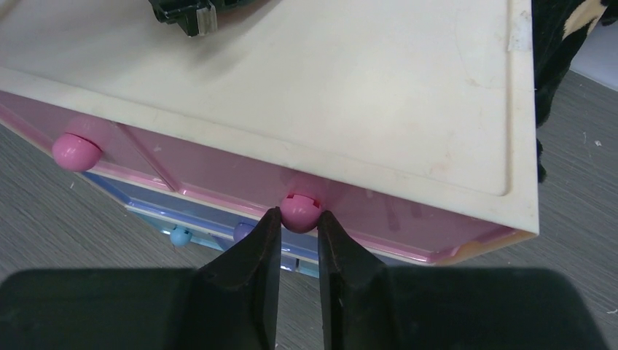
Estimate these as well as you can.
<question>How far does pixel column 596, row 227 lie from the point of view of this shot?</question>
<answer>roughly 0.354 meters</answer>
<question>From this vantage point, how far off is pixel column 573, row 225?</question>
<answer>roughly 0.353 meters</answer>
<question>Need the closer of pixel column 459, row 139 and pixel column 555, row 98 to the camera.</question>
<answer>pixel column 459, row 139</answer>
<question>Pixel column 83, row 57: more than 0.26 meters from the lens or not? Write 1 for yes and 0 for no.</question>
<answer>0</answer>
